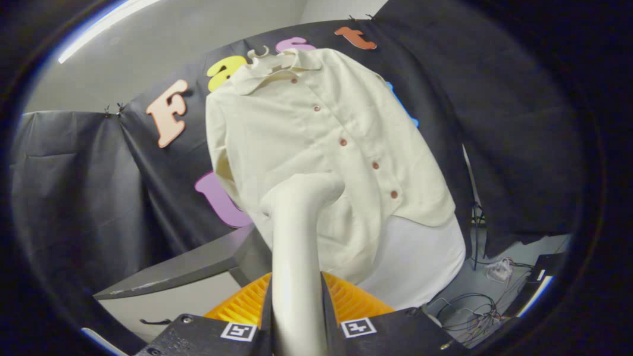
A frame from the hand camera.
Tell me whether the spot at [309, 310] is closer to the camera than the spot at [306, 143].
yes
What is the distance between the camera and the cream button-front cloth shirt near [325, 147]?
The distance between the lens and the cream button-front cloth shirt near [325, 147] is 37.4 centimeters.
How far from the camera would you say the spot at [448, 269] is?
Judging by eye, the spot at [448, 269] is 31.3 centimeters from the camera.
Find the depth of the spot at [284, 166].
The picture puts the spot at [284, 166] at a depth of 35.7 centimeters.
